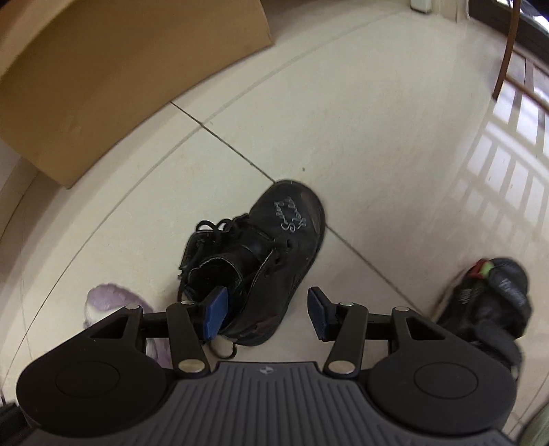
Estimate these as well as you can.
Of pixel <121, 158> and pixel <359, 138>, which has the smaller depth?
Pixel <359, 138> sits closer.
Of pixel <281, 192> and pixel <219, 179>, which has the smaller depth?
Pixel <281, 192> sits closer.
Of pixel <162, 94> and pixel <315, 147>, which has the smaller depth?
Pixel <315, 147> sits closer.
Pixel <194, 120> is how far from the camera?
397 mm, roughly.
